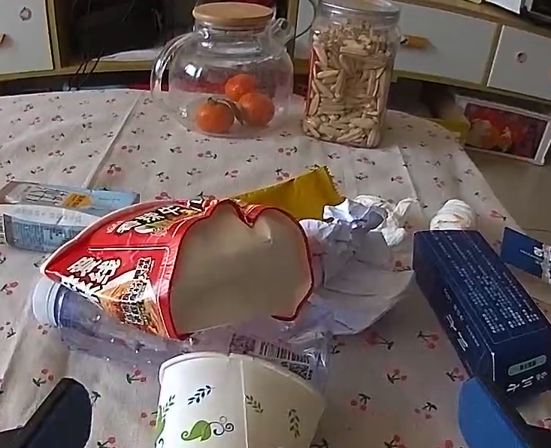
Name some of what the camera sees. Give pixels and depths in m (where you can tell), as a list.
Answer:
- red snack bag (180,270): 0.186 m
- glass pot (225,74)
- paper cup (236,446): 0.177 m
- crushed bottle (74,311): 0.234 m

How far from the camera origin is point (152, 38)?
1.008 metres

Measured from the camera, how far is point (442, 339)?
292 mm

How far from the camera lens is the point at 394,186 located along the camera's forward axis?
431mm

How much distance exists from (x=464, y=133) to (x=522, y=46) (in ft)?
0.900

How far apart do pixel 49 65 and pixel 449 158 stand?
2.994 ft

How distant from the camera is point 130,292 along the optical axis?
0.190m

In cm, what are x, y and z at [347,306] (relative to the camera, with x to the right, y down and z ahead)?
(4.4, 4.9, 27.5)

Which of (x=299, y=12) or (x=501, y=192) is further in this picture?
(x=501, y=192)

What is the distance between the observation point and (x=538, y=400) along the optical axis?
255mm

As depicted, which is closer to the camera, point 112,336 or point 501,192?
point 112,336

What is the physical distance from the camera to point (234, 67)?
0.451 metres

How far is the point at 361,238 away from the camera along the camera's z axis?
30.7 cm

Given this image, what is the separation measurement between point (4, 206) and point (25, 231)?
0.027 metres

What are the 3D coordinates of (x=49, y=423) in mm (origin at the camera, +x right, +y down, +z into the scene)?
(-49, 42, 84)

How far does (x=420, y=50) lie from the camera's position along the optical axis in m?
0.984

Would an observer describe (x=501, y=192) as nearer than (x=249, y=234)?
No

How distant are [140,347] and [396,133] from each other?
0.394 meters
